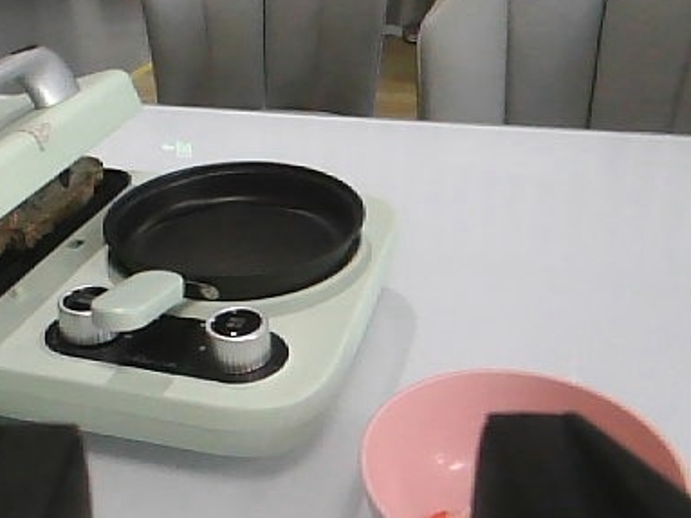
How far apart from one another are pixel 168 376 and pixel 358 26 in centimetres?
136.0

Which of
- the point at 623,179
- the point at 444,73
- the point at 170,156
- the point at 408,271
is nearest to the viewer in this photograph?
the point at 408,271

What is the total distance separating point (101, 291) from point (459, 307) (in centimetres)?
24.9

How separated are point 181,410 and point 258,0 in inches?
58.20

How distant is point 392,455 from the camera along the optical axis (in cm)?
40.7

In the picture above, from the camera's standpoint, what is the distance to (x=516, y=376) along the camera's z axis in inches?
17.11

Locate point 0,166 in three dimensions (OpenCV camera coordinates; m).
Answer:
(-0.188, -0.050, 0.472)

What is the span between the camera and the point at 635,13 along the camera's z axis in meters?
1.259

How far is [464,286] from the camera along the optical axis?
2.069 feet

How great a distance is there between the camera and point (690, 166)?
31.94 inches

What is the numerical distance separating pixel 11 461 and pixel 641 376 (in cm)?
49.5

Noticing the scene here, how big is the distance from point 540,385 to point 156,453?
201mm

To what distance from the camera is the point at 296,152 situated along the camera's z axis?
85.5cm

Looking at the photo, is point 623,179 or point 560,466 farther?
point 623,179

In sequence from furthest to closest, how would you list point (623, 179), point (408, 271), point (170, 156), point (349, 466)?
point (170, 156) > point (623, 179) > point (408, 271) > point (349, 466)

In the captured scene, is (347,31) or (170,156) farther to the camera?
(347,31)

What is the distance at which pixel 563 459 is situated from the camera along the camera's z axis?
0.312 ft

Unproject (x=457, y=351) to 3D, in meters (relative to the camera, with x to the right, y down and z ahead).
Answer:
(0.068, 0.057, 0.559)

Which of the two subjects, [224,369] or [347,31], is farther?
[347,31]

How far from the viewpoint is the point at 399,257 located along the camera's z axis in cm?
66.8

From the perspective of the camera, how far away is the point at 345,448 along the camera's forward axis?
47.7 centimetres

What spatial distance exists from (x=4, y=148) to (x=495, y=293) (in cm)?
33.4

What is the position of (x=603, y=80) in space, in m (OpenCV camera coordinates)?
(0.363, -0.254, 1.302)
